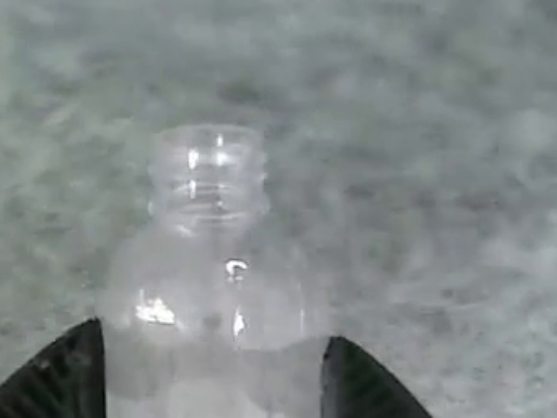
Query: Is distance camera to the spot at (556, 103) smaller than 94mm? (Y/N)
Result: N
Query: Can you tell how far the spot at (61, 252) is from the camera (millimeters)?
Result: 140mm
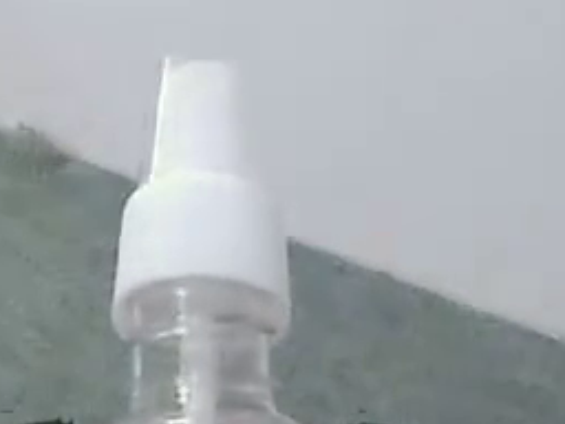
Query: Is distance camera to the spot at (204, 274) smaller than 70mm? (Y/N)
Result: N
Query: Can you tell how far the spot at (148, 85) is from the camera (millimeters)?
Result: 503mm
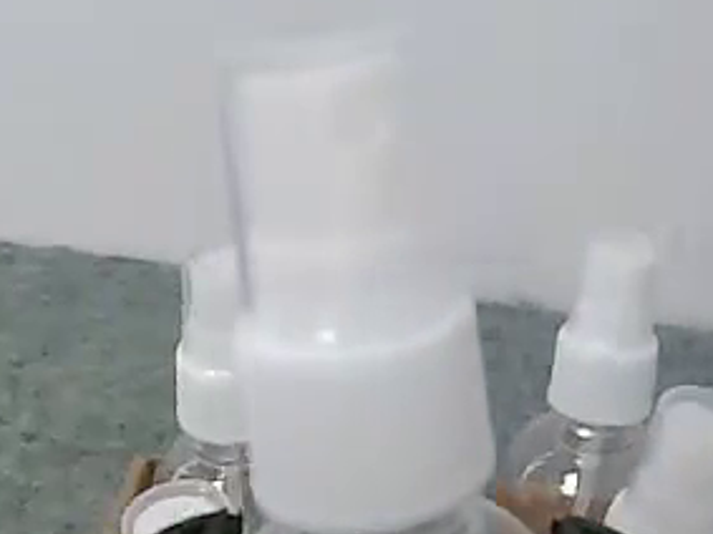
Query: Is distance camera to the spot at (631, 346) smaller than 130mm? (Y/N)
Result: N
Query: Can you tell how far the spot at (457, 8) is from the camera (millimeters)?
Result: 389mm
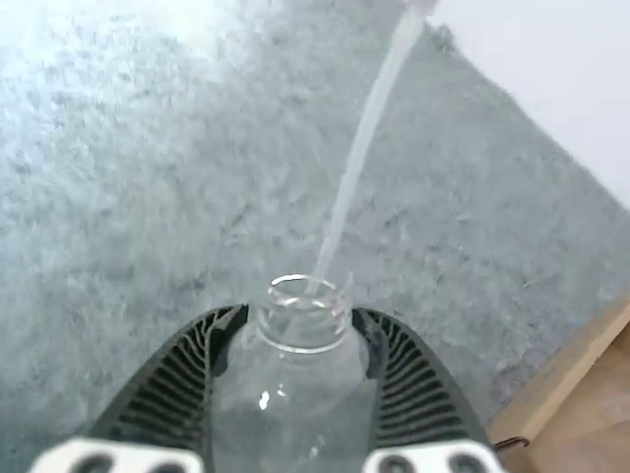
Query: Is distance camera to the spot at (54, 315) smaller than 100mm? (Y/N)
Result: N
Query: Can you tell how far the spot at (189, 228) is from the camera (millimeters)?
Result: 242mm
